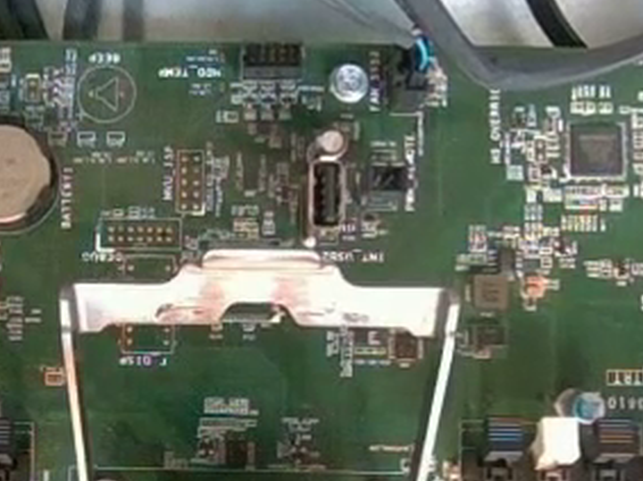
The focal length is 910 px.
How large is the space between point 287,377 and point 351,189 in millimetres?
41

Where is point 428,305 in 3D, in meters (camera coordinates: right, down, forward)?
(0.016, 0.010, 0.142)

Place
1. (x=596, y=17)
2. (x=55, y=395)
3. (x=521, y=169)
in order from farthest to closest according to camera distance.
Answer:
(x=596, y=17) > (x=521, y=169) > (x=55, y=395)

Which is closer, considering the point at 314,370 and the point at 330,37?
the point at 314,370

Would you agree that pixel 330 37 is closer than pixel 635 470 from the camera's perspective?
No

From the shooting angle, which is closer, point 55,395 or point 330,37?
point 55,395

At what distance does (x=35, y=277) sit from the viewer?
18.1cm

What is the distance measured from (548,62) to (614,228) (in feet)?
0.119

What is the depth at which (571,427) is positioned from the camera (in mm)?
169

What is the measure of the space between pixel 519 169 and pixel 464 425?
5.4 centimetres

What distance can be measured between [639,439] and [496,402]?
1.09 inches

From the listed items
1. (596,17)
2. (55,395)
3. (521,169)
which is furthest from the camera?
(596,17)

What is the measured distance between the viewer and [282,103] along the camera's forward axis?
19.4 cm

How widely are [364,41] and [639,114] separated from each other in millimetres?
60

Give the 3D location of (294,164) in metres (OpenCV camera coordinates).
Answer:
(-0.006, -0.015, 0.192)

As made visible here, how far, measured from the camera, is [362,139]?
0.194m

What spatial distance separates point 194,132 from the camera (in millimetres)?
190

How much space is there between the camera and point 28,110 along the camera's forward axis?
0.615 feet

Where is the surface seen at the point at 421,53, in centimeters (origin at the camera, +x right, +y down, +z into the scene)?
(1.8, -3.4, 17.5)

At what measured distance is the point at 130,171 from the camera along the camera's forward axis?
0.187m

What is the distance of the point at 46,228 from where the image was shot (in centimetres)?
18.3

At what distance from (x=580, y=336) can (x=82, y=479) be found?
104mm

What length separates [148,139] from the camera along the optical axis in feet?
0.620
